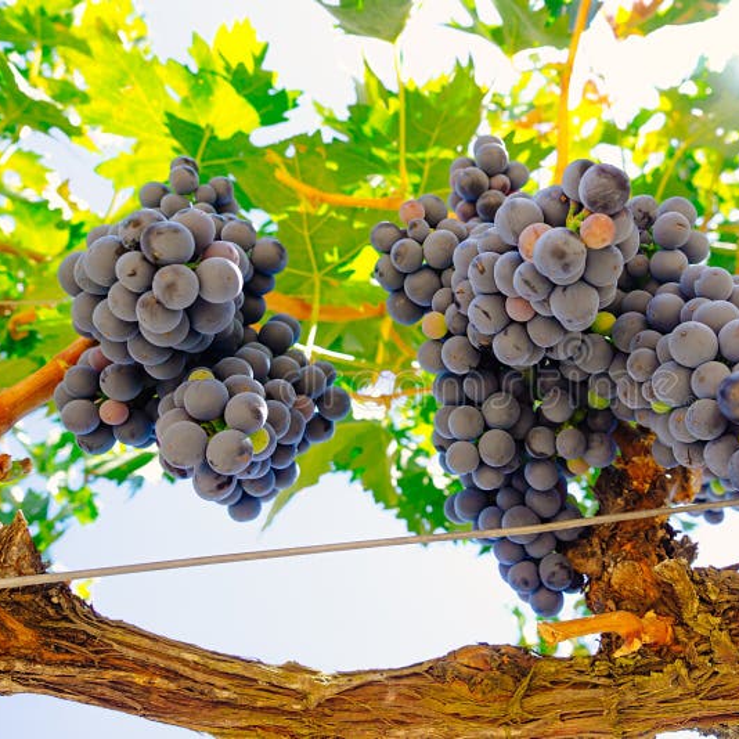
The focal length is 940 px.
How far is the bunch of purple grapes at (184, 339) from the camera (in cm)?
34.3
